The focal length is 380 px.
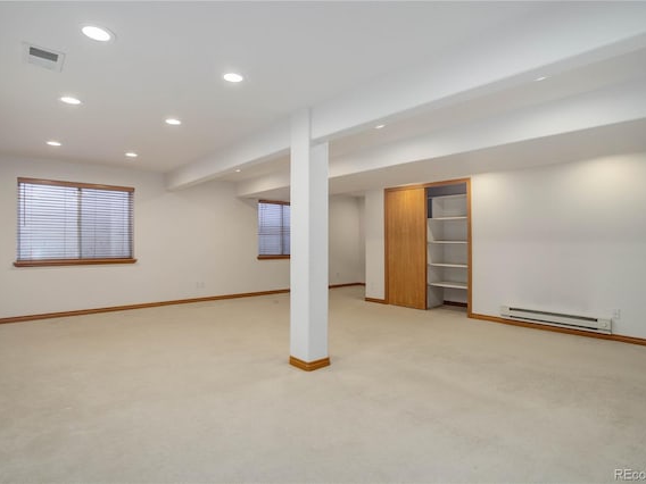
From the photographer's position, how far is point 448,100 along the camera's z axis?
2.63m

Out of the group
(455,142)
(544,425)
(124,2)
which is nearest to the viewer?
(124,2)

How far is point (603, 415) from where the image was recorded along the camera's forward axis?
2646 mm

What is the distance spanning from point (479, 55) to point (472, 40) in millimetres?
108

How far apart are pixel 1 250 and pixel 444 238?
23.8 feet

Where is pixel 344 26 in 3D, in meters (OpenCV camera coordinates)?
(0.13, -1.30, 2.28)

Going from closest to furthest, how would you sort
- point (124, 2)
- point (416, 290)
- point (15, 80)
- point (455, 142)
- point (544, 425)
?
point (124, 2), point (544, 425), point (15, 80), point (455, 142), point (416, 290)

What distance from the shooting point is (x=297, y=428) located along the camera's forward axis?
250cm

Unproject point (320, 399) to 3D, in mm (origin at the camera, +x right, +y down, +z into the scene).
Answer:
(-21, 1223, 2953)

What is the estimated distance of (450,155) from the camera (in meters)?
4.38

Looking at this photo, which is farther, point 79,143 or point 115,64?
point 79,143

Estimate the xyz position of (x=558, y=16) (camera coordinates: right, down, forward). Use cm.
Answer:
(127, -122, 204)

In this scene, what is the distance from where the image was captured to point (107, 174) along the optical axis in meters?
6.65

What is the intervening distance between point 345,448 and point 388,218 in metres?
5.38

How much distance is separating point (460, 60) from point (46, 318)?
6.72 metres

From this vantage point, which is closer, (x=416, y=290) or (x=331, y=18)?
(x=331, y=18)

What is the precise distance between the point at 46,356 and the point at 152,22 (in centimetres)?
367

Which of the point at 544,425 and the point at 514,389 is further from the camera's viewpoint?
the point at 514,389

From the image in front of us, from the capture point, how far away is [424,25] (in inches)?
89.0

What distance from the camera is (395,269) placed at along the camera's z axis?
713cm

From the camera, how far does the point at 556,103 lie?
3.53 m

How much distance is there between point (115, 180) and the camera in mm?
6743

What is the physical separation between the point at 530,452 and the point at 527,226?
12.9 ft
